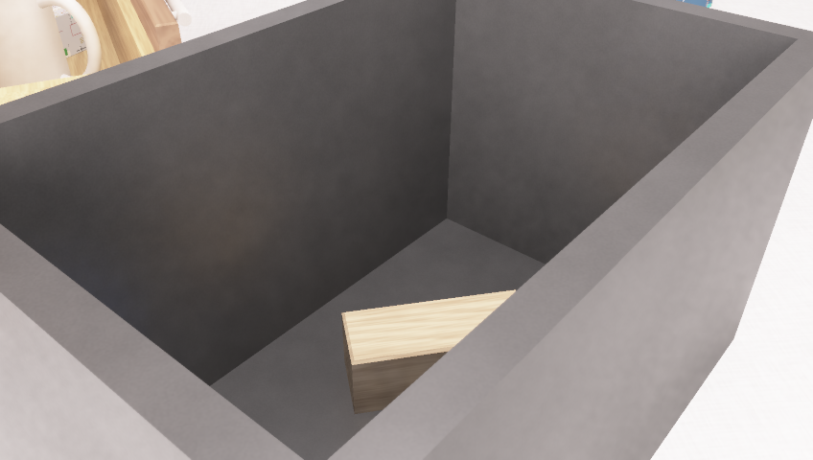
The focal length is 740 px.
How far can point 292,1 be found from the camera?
2.795 feet

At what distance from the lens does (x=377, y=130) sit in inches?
15.63

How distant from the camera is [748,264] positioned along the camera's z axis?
34.2 centimetres

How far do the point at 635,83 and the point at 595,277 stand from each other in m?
0.210

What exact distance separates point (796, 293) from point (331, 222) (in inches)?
10.80

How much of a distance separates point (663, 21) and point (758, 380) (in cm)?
18.8

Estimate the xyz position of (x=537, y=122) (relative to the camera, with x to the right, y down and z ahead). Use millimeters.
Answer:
(72, -59, 408)

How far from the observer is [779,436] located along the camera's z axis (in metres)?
0.351

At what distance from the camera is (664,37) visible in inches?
13.39

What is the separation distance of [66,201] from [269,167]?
98 mm

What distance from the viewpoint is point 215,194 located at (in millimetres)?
325

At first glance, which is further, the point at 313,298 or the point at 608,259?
the point at 313,298

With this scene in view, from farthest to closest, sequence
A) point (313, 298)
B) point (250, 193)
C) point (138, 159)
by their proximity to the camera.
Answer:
point (313, 298), point (250, 193), point (138, 159)

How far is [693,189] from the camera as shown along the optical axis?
0.212m

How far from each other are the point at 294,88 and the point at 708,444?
252 millimetres

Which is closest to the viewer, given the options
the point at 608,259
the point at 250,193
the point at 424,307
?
the point at 608,259

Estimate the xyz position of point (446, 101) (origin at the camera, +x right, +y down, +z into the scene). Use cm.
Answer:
(2.3, -7.6, 43.8)

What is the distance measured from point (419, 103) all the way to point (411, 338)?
14.1 centimetres

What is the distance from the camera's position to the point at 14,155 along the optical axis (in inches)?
9.78

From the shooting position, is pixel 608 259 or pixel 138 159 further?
pixel 138 159

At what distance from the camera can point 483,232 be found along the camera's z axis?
475mm

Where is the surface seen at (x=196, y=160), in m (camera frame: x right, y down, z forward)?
(-0.088, -0.029, 0.309)

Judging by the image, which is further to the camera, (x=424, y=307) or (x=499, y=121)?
(x=499, y=121)
